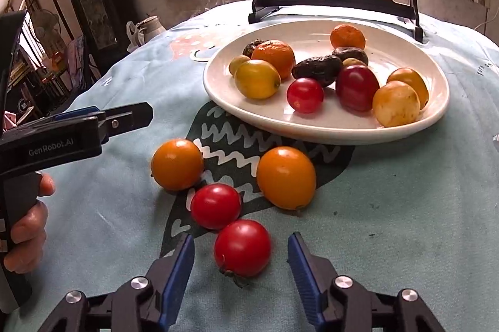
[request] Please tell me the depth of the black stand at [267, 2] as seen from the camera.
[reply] 41.1 cm
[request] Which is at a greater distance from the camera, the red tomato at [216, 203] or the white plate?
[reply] the white plate
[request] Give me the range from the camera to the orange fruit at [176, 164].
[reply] 15.2 cm
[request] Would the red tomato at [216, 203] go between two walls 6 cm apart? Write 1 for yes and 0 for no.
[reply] 1
